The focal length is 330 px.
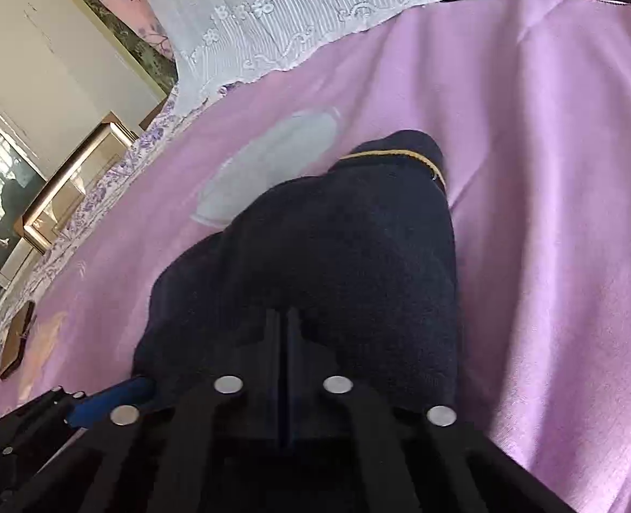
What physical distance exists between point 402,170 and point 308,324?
0.285 ft

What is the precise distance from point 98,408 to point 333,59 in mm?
435

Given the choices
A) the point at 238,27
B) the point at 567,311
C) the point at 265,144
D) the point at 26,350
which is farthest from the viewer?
the point at 238,27

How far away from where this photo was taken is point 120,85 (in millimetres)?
1101

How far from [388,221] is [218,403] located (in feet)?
0.315

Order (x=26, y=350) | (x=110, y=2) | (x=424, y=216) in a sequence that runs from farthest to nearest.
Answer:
(x=110, y=2) > (x=26, y=350) > (x=424, y=216)

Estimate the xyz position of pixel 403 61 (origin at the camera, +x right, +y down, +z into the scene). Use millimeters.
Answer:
(87, -179, 266)

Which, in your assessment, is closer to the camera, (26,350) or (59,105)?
(26,350)

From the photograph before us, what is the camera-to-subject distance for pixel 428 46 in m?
0.256

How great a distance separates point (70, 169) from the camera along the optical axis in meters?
1.061

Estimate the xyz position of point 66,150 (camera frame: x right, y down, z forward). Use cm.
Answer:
(-103.5, -43.3, 106.2)

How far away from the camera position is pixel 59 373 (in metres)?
0.268

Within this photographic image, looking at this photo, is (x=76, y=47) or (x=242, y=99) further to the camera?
(x=76, y=47)

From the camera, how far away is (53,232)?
1.089m

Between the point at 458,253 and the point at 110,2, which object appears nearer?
the point at 458,253

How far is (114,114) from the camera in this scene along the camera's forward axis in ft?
3.724

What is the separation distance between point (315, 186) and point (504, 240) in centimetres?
9.4

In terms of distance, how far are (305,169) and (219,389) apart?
7.58 inches

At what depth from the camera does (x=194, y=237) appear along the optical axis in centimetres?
25.4

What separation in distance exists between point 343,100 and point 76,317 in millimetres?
380

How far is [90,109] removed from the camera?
105.8cm

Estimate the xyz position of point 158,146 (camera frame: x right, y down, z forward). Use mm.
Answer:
(-322, -226, 608)

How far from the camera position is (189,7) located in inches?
19.85
